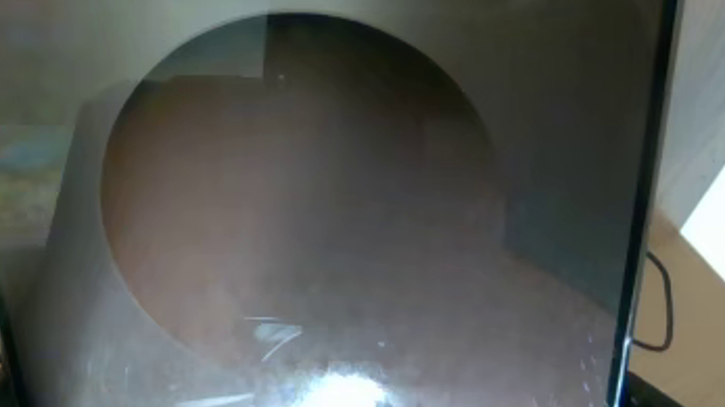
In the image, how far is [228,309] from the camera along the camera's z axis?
0.280 ft

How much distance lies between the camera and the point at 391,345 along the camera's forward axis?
8.7 cm

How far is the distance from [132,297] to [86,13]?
0.035 m

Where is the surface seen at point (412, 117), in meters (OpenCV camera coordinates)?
(0.006, -0.010, 0.077)

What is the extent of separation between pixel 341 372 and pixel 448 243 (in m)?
0.022

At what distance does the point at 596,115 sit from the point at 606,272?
20 millimetres

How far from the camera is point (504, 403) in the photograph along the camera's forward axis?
3.55 inches

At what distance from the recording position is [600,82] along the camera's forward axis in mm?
76

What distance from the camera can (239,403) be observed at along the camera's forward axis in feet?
0.297

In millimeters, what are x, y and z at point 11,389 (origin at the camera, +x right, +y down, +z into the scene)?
(-46, 24, 88)

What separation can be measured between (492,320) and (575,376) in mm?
14

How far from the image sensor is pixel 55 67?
0.073 metres

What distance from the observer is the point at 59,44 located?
0.238 ft

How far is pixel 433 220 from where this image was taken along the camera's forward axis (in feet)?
0.267

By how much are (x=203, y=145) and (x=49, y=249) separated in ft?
0.078

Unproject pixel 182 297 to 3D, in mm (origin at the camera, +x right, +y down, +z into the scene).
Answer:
(-22, 12, 85)

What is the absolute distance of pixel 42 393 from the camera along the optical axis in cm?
8.8
